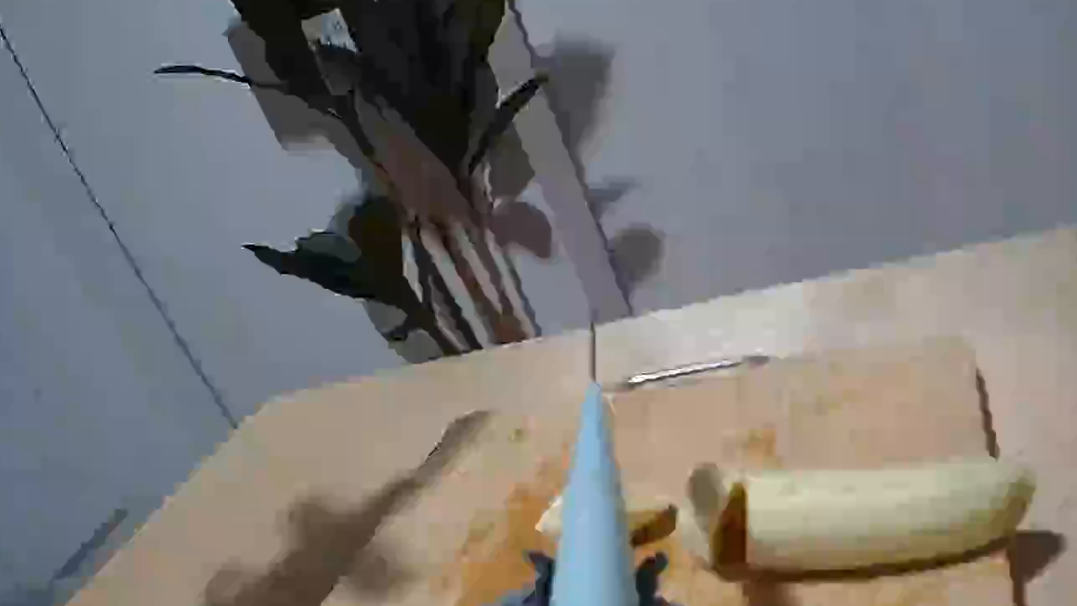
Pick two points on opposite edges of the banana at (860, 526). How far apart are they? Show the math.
True span ≈ 2.9 cm
Endpoints: (859, 469), (861, 568)
Span in pixels = √((861 − 859)² + (568 − 469)²) = 99 px
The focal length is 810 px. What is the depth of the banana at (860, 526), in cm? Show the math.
Distance from the camera = focal length × true span ÷ span in pixels = 810 × 2.9 ÷ 99 = 23.7 cm
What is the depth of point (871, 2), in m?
1.352
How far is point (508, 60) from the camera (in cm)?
151.4
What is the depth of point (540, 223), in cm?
153.4
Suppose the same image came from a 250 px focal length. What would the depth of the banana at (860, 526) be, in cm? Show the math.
Distance from the camera = focal length × true span ÷ span in pixels = 250 × 2.9 ÷ 99 = 7.3 cm
